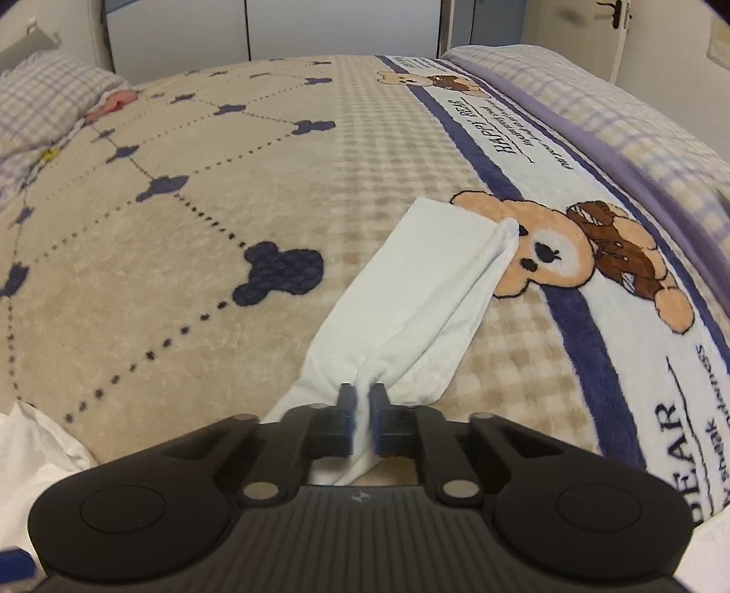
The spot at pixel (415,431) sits 3.5 inches from the camera.
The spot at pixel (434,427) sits 3.3 inches from the camera.
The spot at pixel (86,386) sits 6.1 inches from the camera.
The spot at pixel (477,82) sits 25.5 inches from the camera.
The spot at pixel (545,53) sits 31.2 inches from the camera.
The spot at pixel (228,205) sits 10.7 inches from the camera.
